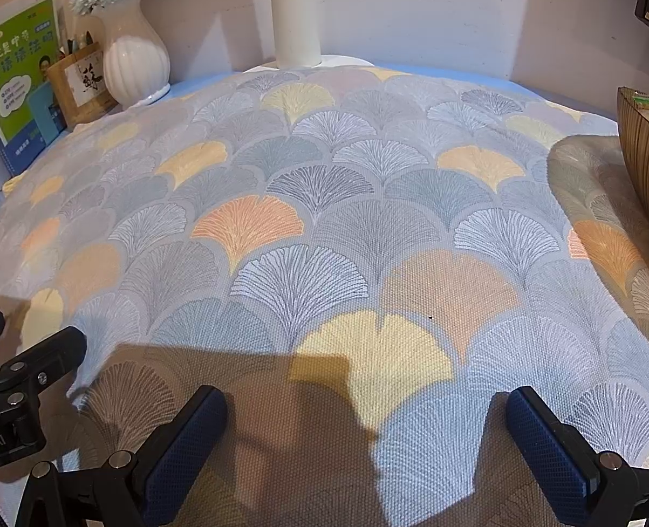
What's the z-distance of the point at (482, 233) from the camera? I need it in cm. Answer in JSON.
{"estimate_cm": 14.9}
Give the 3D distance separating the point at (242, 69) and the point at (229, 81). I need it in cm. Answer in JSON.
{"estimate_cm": 14.4}
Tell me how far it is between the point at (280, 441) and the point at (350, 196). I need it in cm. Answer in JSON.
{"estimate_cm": 12.4}
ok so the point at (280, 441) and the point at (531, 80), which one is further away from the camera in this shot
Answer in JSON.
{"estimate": "point at (531, 80)"}
